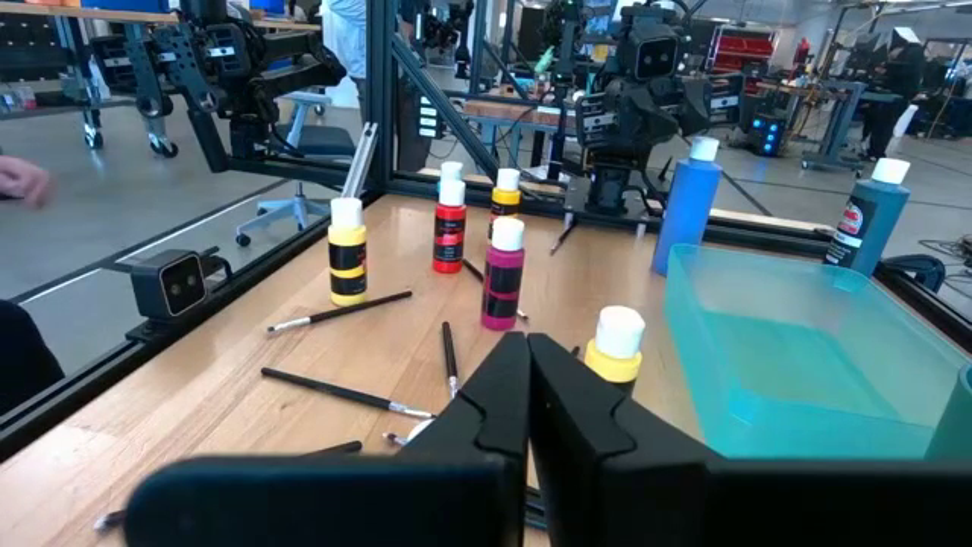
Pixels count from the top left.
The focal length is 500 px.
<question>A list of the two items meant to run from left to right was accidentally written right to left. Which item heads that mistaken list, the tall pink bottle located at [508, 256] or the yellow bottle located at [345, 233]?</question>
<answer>the tall pink bottle</answer>
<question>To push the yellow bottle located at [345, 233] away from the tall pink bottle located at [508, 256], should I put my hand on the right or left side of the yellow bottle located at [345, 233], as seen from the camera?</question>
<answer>right</answer>
